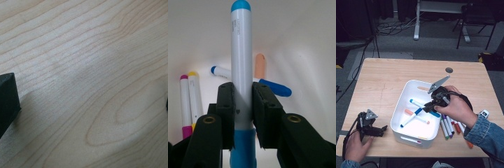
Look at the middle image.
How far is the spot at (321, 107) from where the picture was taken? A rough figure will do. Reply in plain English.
About 25 cm.

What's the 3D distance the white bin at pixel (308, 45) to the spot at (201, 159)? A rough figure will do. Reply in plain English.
Approximately 25 cm.

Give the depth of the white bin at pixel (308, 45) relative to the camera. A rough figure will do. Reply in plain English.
It's about 26 cm away.

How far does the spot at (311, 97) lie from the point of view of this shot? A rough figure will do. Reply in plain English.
The spot at (311, 97) sits about 26 cm away.

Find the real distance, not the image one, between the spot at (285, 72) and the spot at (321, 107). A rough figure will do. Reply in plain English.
8 cm

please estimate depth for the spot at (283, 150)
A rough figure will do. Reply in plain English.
7 cm.

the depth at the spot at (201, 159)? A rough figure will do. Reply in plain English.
Depth: 5 cm.

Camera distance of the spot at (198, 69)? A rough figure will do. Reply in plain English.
26 cm or so.

